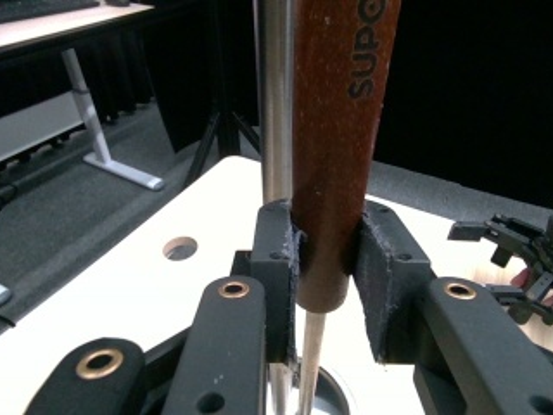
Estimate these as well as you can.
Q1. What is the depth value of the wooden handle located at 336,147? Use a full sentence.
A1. The distance between the lens and the wooden handle located at 336,147 is 77 mm.

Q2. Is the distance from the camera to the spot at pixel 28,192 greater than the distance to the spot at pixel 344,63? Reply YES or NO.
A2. YES

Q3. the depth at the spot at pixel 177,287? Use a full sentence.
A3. The distance between the lens and the spot at pixel 177,287 is 508 mm.

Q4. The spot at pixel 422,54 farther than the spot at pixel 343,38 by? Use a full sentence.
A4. Depth-wise, the spot at pixel 422,54 exceeds the spot at pixel 343,38 by 1306 mm.

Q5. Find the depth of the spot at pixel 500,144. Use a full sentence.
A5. The camera's distance to the spot at pixel 500,144 comes out to 1398 mm.

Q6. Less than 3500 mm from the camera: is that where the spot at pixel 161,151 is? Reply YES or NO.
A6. YES

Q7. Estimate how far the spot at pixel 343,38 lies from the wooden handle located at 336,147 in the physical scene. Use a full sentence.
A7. Measured in 3D, the distance from the wooden handle located at 336,147 to the spot at pixel 343,38 is 21 mm.

